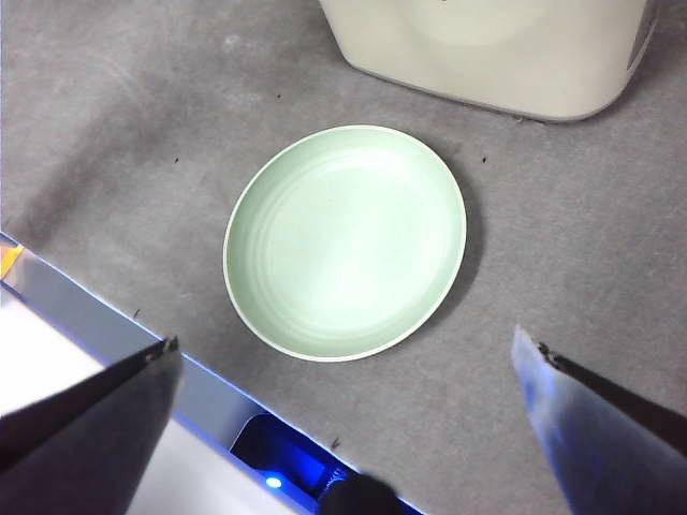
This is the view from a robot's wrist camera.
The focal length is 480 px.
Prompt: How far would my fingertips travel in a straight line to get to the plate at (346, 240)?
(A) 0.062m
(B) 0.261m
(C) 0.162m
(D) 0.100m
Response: (B) 0.261m

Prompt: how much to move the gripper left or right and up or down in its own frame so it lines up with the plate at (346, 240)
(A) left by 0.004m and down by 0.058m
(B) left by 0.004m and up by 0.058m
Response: (A) left by 0.004m and down by 0.058m

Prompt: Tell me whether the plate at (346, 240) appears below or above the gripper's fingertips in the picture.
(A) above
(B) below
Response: (A) above

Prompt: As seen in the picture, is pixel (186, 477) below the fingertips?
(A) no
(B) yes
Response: (B) yes

